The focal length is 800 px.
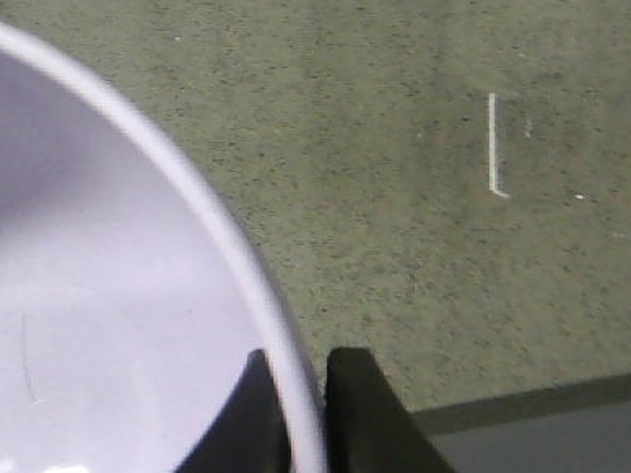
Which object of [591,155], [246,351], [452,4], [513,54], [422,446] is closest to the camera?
[422,446]

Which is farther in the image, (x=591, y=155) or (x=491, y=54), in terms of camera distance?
(x=491, y=54)

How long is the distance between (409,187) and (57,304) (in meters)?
0.397

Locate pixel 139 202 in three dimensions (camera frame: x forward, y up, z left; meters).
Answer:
(0.144, 0.006, 0.032)

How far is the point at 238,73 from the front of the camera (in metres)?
0.637

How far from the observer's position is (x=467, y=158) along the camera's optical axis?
21.53 inches

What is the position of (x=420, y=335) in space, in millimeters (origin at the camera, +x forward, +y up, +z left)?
(467, -57, -60)

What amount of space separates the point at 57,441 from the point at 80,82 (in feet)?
0.249

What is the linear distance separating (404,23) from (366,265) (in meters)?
0.242

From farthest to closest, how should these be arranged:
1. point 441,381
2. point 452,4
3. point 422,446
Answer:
point 452,4, point 441,381, point 422,446

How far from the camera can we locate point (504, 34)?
0.621m

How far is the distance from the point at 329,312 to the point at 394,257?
0.056 m

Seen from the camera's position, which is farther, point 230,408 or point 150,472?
point 150,472

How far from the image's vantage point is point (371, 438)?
9.1 cm

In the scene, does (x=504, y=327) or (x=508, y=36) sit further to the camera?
(x=508, y=36)

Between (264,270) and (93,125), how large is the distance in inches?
1.72

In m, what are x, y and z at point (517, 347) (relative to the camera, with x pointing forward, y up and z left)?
(0.454, -0.062, -0.113)

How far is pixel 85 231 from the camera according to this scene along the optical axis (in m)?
0.153

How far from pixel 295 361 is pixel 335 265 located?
1.319 ft

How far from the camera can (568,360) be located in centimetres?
44.5

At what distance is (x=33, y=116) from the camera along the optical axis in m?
0.136

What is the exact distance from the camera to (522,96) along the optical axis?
57.7cm

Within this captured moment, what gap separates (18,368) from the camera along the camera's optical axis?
16.2 centimetres
